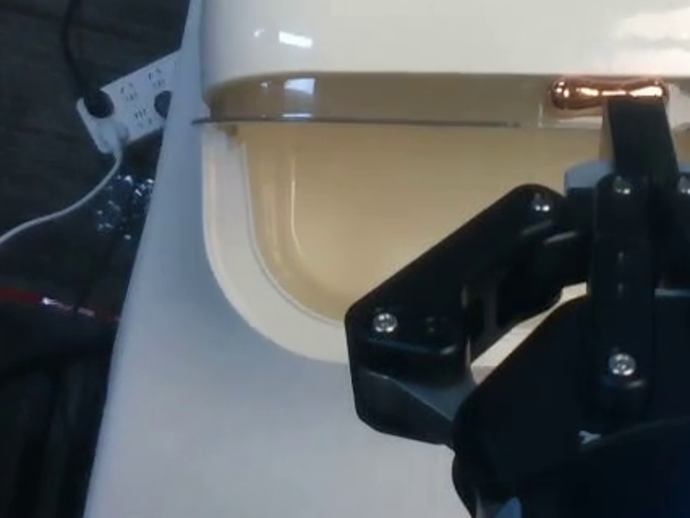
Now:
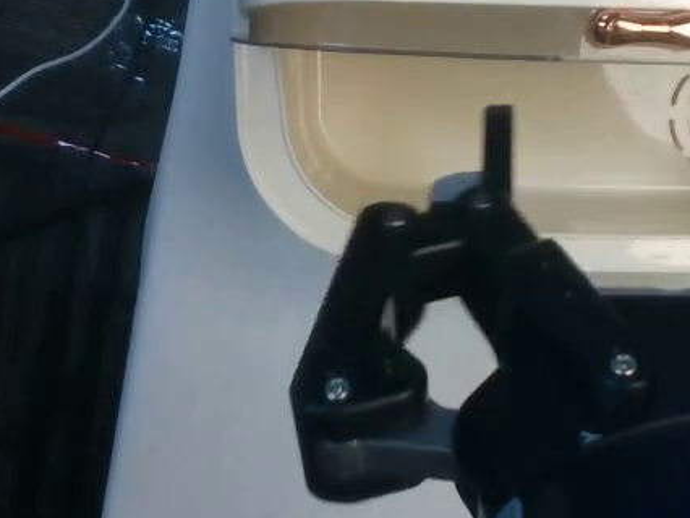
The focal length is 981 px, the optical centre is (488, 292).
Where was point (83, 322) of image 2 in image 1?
[55, 482]
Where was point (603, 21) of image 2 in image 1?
[560, 87]
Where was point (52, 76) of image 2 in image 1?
[40, 236]
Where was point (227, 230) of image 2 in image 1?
[197, 350]
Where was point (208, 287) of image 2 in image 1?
[175, 410]
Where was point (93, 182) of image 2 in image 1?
[74, 338]
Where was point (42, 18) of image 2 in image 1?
[34, 180]
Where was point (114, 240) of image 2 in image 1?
[92, 395]
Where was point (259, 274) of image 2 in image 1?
[229, 395]
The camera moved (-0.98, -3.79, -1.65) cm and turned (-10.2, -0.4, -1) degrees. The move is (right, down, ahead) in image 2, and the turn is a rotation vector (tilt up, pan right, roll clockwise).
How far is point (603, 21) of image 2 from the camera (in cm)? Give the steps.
Same point in image 1: (560, 87)
Lens distortion: small
Without the rotation = (560, 87) rotated by (10.2, 0.4, 1) degrees = (576, -103)
Disparity in y = -103 - 21 = -124 px
Pixels from centre = -103 - 292 = -395 px
Depth = (focal length · move down - pixels from centre · move ahead) / disparity = (981 · (-3.79) - (-395) · (-1.65)) / (-124) = (-3717.99 - 651.75) / (-124) = -4369.74 / (-124) = 35.2 cm
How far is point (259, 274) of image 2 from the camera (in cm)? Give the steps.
Same point in image 1: (229, 395)
Lens distortion: small
Without the rotation = (229, 395) rotated by (10.2, 0.4, 1) degrees = (237, 215)
Disparity in y = 215 - 274 = -59 px
Pixels from centre = 215 - 292 = -77 px
Depth = (focal length · move down - pixels from centre · move ahead) / disparity = (981 · (-3.79) - (-77) · (-1.65)) / (-59) = (-3717.99 - 127.05) / (-59) = -3845.04 / (-59) = 65.2 cm
